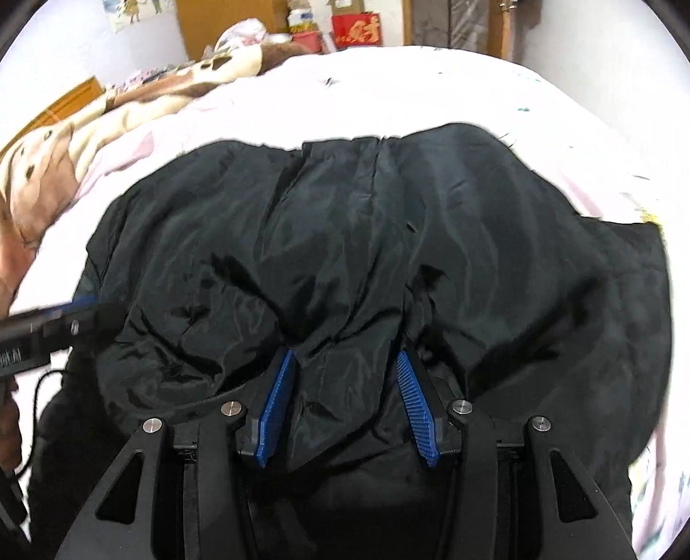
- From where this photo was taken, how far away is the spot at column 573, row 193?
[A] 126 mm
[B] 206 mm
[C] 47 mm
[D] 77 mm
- [B] 206 mm
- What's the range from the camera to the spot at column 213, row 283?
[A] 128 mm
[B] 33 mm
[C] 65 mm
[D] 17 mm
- [A] 128 mm
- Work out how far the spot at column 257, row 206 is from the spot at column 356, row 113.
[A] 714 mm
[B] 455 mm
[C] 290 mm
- [C] 290 mm
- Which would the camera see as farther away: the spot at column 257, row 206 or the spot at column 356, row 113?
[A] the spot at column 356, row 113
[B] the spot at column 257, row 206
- [A] the spot at column 356, row 113
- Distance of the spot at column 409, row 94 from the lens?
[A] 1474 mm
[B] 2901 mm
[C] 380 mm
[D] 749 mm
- [C] 380 mm
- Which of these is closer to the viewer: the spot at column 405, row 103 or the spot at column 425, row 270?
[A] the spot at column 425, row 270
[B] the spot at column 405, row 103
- [A] the spot at column 425, row 270
